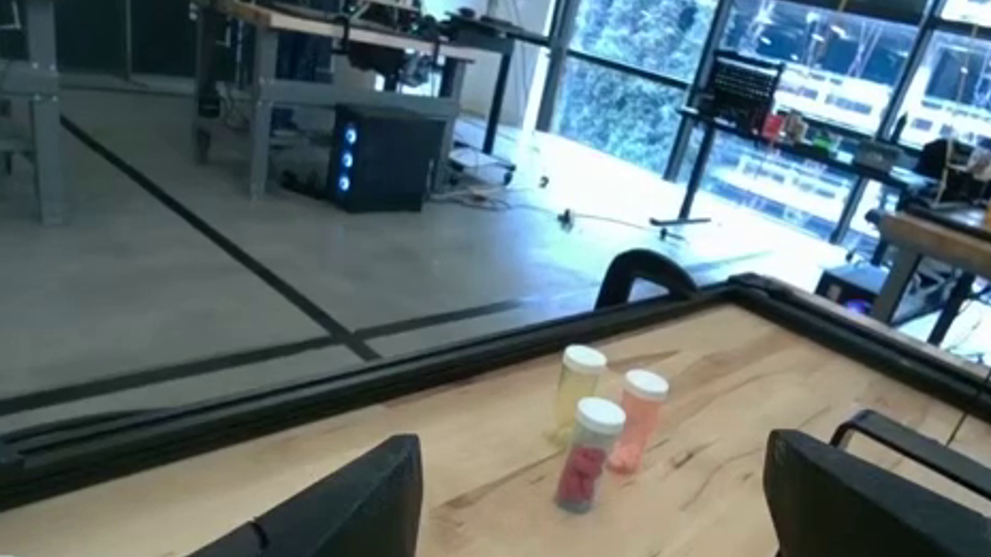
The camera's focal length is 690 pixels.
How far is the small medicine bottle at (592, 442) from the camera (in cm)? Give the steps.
True size: about 6.5 cm
Endpoints: (576, 510), (603, 401)
Size in pixels = sqrt((603 - 576)^2 + (510 - 401)^2) = 112 px
Depth = focal length * true size / size in pixels = 690 * 6.5 / 112 = 40.0 cm
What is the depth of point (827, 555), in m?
0.087
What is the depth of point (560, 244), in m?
3.424
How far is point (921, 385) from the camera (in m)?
0.682
